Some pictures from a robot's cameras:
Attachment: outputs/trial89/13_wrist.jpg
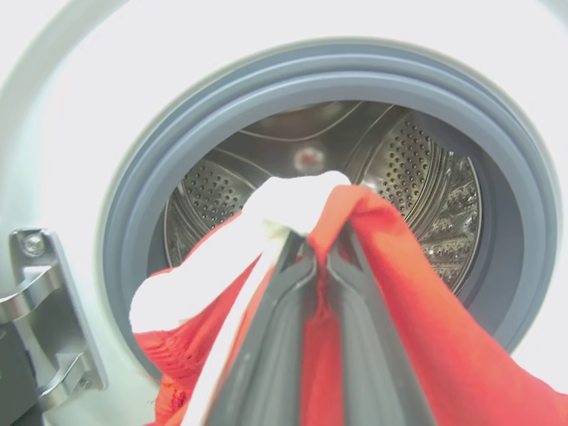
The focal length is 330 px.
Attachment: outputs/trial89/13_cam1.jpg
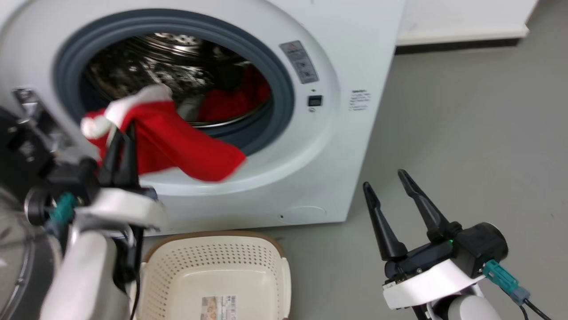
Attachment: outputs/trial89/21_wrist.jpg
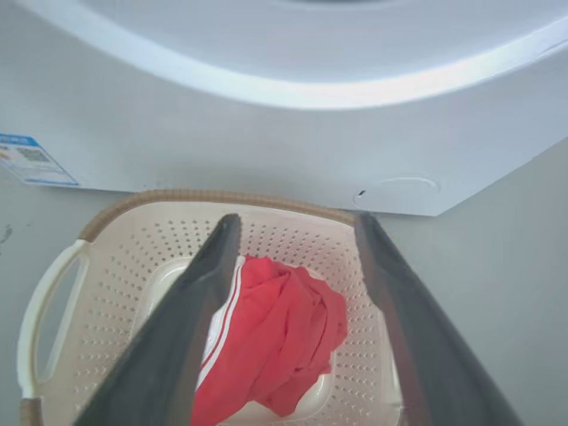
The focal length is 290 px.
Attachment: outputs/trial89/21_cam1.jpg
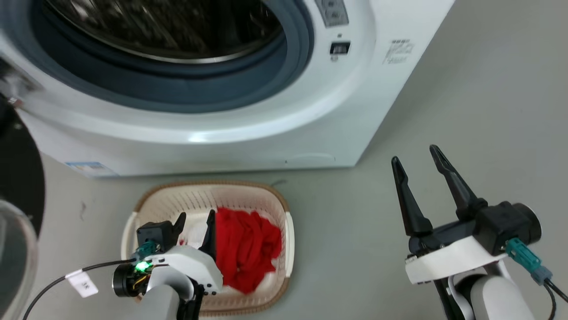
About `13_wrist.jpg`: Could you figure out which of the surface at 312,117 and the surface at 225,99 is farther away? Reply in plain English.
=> The surface at 312,117, by depth.
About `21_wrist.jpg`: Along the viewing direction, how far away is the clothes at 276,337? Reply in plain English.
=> The depth is 265 mm.
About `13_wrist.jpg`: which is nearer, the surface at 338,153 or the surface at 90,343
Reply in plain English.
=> The surface at 90,343 is closer to the camera.
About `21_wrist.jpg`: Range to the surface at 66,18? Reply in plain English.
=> Roughly 195 mm.
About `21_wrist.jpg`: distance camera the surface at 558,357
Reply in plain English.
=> Looks like 437 mm.
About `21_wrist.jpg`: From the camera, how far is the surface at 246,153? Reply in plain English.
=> It's 321 mm away.
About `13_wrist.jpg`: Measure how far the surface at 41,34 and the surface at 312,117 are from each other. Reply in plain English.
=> Roughly 443 mm in a straight line.
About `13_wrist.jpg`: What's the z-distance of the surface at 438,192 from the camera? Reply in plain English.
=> Close to 627 mm.
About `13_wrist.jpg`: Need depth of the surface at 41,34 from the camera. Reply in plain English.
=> It's 175 mm away.
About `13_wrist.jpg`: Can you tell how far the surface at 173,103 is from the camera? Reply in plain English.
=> It's 203 mm away.
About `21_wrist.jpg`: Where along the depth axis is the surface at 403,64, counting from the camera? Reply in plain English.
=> Maybe 228 mm.
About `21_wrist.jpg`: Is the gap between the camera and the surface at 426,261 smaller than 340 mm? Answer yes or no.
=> no
